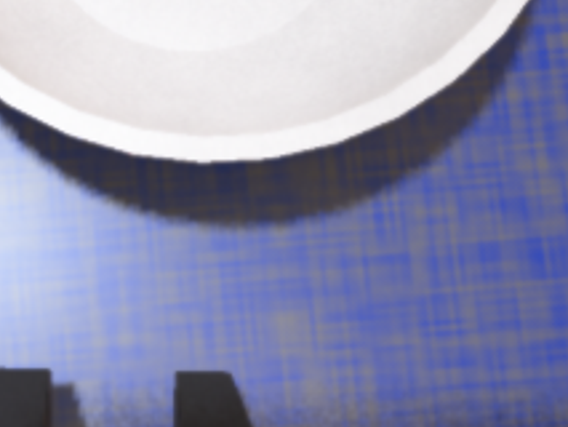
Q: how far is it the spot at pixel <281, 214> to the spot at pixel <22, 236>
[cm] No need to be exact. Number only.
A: 4
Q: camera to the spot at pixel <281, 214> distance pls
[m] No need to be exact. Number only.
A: 0.17
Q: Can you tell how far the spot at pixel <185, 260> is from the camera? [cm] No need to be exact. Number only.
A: 17
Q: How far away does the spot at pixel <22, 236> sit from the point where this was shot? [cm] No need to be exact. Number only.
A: 16
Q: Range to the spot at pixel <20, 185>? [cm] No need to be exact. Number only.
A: 16
